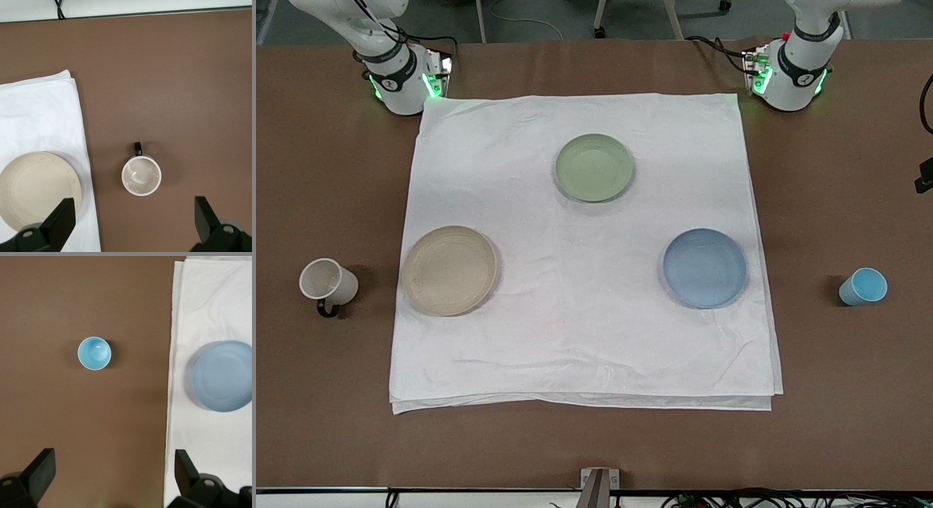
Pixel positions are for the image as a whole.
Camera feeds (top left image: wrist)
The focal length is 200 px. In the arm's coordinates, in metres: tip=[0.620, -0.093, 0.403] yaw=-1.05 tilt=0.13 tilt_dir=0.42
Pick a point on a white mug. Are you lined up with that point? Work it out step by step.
White mug: at (142, 176)
Where the gripper would land: (140, 152)
Error right in the image ~ 0.001 m
Error up in the image ~ -0.071 m
Image right, in the arm's axes = (cos(yaw), sin(yaw)) = (cos(-1.05), sin(-1.05)) = (0.498, -0.867)
Image up, in the arm's axes = (-sin(yaw), cos(yaw)) = (0.867, 0.498)
Move = error right * image right + error up * image up = 0.001 * (0.498, -0.867) + (-0.071) * (0.867, 0.498) = (-0.061, -0.036) m
Target = tip + move = (0.620, -0.093) + (-0.061, -0.036) = (0.559, -0.129) m
Length of the move = sqrt((-0.061)**2 + (-0.036)**2) = 0.071 m
Lined up (within 0.02 m)? 0.071 >= 0.02, so no
